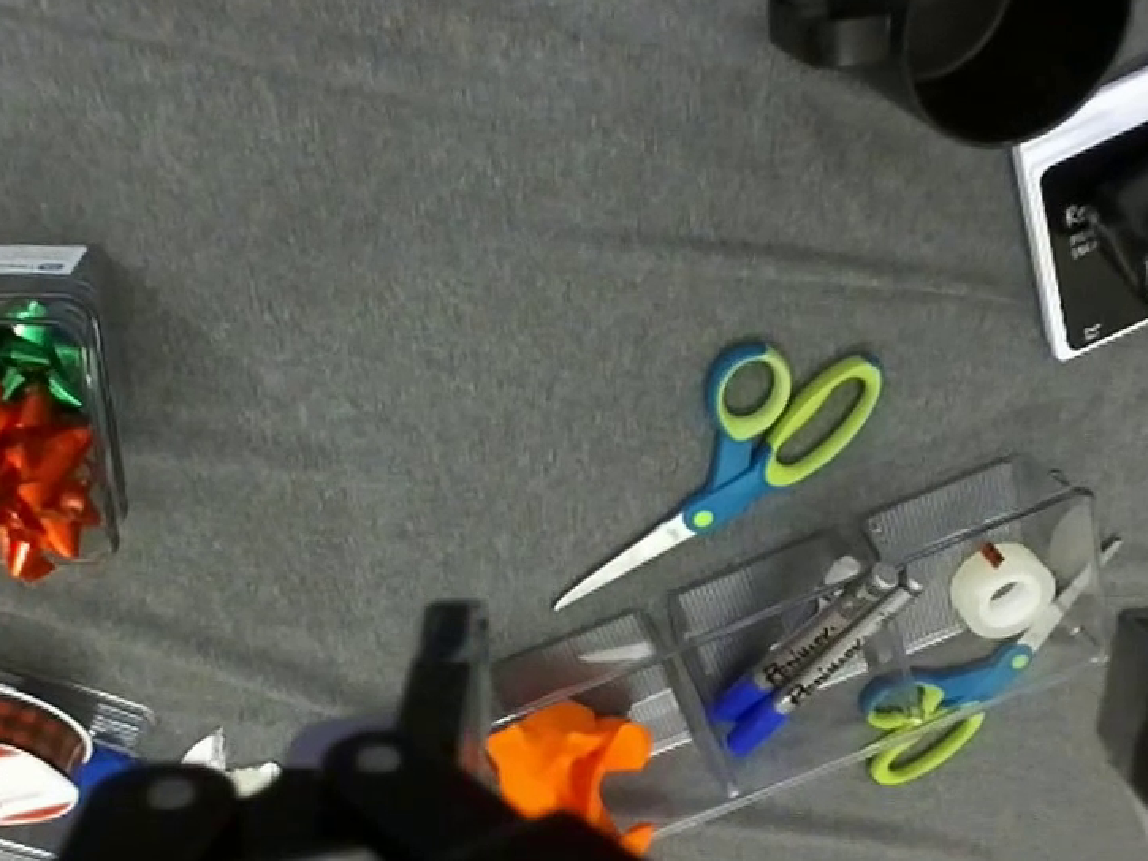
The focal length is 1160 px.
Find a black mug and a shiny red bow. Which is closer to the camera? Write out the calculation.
Black mug: at (980, 30), depth ≈ 45.0 cm
Shiny red bow: at (24, 500), depth ≈ 40.9 cm
Depths: 40.9 < 45.0
Closer to the camera: shiny red bow
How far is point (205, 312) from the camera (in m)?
0.502
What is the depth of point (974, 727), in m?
0.726
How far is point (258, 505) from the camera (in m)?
0.560
